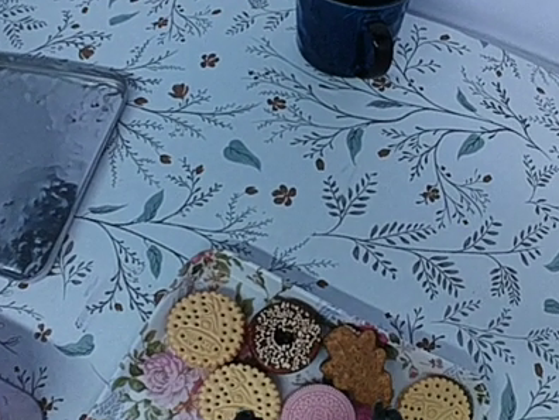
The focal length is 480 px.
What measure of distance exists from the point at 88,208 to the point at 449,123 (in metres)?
0.288

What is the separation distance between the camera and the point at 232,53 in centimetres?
39.6

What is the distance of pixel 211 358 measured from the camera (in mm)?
275

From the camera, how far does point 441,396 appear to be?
267mm

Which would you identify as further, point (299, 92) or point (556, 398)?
point (299, 92)

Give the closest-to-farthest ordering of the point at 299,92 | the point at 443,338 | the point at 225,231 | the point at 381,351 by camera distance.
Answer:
1. the point at 381,351
2. the point at 443,338
3. the point at 225,231
4. the point at 299,92

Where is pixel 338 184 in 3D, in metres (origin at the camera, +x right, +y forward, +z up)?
(0.042, 0.343, 0.018)

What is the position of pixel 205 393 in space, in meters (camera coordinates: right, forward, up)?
(-0.044, 0.266, -0.107)

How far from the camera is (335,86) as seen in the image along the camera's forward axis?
38.2 centimetres

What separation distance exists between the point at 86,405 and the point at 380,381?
0.183 metres

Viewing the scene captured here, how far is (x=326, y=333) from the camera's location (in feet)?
0.935

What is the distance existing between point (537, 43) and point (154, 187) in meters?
0.390

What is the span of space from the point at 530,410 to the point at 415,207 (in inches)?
6.54

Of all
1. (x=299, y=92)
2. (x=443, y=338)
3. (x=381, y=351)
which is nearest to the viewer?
(x=381, y=351)

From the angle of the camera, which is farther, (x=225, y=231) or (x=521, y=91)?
(x=521, y=91)

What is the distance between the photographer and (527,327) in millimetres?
298

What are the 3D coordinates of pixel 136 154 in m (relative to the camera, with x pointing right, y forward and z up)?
(-0.108, 0.351, 0.041)

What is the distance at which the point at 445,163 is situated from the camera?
0.353 m

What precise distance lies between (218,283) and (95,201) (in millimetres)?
111

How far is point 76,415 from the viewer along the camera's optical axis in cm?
27.0

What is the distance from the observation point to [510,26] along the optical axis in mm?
416

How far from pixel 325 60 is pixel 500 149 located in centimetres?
16.0

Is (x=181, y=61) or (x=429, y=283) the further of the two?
(x=181, y=61)
